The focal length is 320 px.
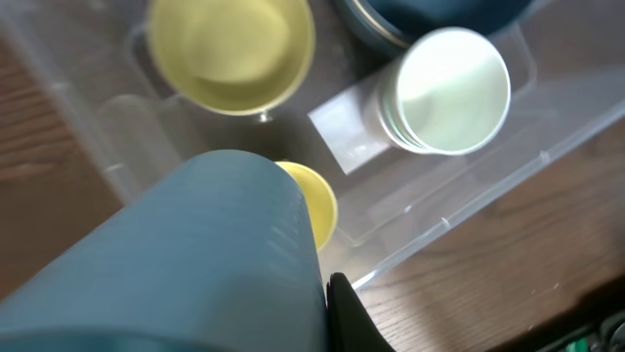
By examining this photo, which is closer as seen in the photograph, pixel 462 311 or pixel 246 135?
pixel 246 135

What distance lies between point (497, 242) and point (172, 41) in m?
0.38

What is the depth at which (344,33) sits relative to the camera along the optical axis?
31.3 cm

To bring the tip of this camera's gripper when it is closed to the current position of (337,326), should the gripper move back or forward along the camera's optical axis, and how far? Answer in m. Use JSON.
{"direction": "back", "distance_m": 0.031}

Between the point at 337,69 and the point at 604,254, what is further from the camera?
the point at 604,254

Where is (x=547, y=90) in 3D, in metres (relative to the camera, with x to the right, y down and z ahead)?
(0.257, -0.096, 0.348)

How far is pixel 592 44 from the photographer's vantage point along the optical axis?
1.152 feet

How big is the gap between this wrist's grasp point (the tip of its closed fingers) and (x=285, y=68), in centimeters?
19.7

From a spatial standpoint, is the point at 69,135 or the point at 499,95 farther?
the point at 69,135

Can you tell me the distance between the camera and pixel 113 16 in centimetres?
28.8

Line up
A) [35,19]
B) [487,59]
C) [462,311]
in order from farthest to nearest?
[462,311], [35,19], [487,59]

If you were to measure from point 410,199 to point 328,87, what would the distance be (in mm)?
145

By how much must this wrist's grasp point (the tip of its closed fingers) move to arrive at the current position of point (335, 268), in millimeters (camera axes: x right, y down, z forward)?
(22, 62, 238)

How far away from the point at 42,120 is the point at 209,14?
0.611 feet

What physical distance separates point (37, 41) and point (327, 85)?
0.27m

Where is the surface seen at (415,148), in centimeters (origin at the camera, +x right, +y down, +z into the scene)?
(6.9, -2.0, 21.8)

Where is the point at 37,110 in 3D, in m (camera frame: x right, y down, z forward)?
(-0.254, -0.060, 0.287)

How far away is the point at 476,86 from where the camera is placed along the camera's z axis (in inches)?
8.18

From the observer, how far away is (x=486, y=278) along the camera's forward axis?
35.7 centimetres

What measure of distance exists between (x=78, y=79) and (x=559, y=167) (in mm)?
506

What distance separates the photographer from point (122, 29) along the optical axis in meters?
0.29

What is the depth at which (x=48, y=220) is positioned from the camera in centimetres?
29.5

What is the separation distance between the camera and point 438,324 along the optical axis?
353 mm

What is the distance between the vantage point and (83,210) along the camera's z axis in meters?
0.30

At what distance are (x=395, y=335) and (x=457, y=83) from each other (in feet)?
0.90

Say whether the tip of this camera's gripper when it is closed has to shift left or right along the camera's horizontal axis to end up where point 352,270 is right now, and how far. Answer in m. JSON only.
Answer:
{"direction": "right", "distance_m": 0.040}

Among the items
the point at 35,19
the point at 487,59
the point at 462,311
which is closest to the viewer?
the point at 487,59
